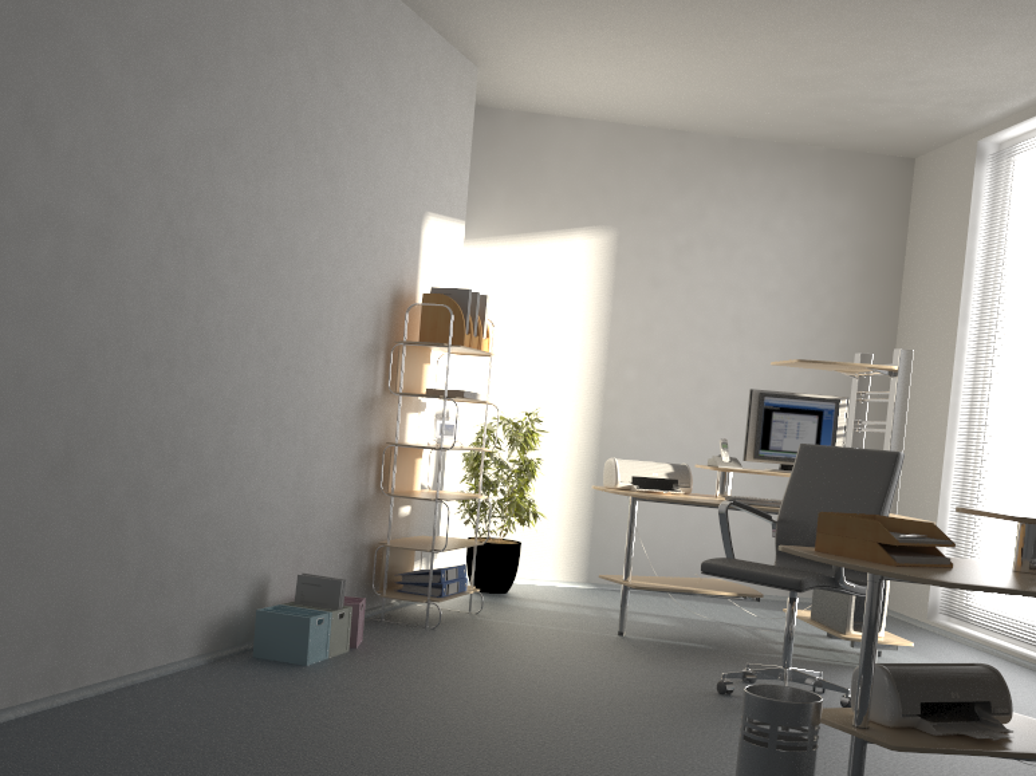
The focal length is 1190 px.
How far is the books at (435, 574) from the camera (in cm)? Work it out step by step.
Endpoints: (401, 579), (466, 572)
Physical size: about 33.6 cm
Apparent size = sqrt((466 - 401)^2 + (579 - 572)^2) = 65 px
Distance = focal length * physical size / apparent size = 1190 * 33.6 / 65 = 615.1 cm
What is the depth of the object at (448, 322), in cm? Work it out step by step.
Endpoints: (445, 293), (445, 344)
Physical size: about 25.9 cm
Apparent size = 344 - 293 = 51 px
Distance = focal length * physical size / apparent size = 1190 * 25.9 / 51 = 604.3 cm
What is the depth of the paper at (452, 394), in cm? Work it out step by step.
Endpoints: (424, 392), (480, 395)
Physical size: about 28.7 cm
Apparent size = sqrt((480 - 424)^2 + (395 - 392)^2) = 56 px
Distance = focal length * physical size / apparent size = 1190 * 28.7 / 56 = 609.9 cm
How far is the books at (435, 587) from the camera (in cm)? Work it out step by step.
Endpoints: (397, 591), (467, 586)
Physical size: about 36.2 cm
Apparent size = sqrt((467 - 397)^2 + (591 - 586)^2) = 70 px
Distance = focal length * physical size / apparent size = 1190 * 36.2 / 70 = 615.4 cm
